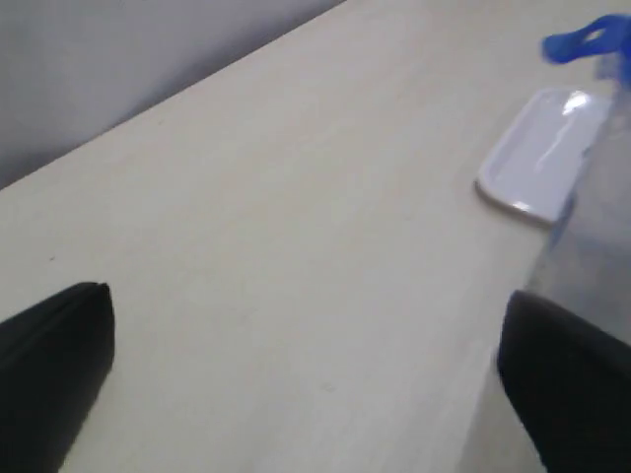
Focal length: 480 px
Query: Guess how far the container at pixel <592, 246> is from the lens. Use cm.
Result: 18.0cm
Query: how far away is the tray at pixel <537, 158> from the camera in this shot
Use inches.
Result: 15.7in
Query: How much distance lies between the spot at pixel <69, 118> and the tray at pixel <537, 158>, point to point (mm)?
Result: 398mm
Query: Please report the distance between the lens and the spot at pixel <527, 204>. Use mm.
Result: 355mm
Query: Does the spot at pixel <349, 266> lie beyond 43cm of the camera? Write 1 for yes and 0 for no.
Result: 0
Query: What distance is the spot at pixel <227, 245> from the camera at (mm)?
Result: 321mm
